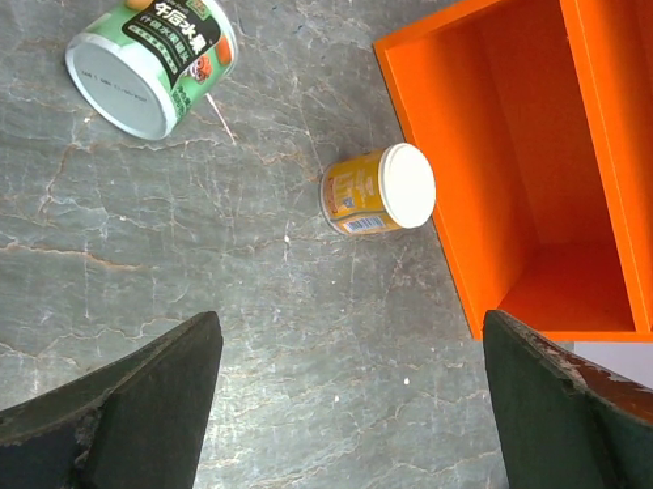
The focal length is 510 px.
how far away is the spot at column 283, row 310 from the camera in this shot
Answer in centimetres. 39.0 cm
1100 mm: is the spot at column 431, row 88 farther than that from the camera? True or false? false
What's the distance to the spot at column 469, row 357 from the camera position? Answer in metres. 0.576 m
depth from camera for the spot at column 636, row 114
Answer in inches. 19.2 in
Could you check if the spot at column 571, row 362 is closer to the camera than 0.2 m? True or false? true
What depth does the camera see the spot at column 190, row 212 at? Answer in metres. 0.342 m
